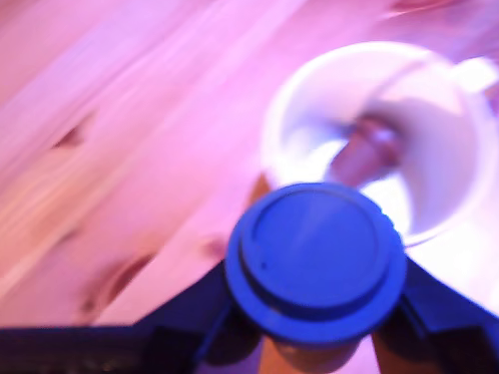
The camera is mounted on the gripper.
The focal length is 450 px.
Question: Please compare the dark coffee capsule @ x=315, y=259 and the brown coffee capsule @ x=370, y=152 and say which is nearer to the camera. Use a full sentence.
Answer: Of the dark coffee capsule @ x=315, y=259 and the brown coffee capsule @ x=370, y=152, the lower depth value goes to the dark coffee capsule.

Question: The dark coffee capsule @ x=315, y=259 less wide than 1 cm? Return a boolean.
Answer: false

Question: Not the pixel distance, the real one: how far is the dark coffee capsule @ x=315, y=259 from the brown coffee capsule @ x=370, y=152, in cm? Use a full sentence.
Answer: A straight line from the dark coffee capsule @ x=315, y=259 to the brown coffee capsule @ x=370, y=152 would be 14.7 cm long.

